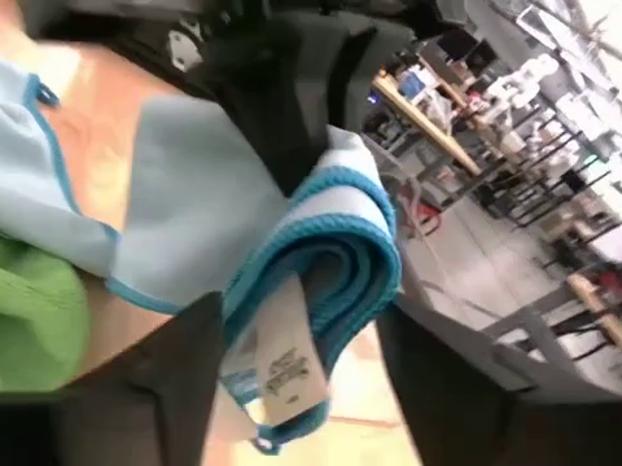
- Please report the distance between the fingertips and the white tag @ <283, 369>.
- 0.7 inches.
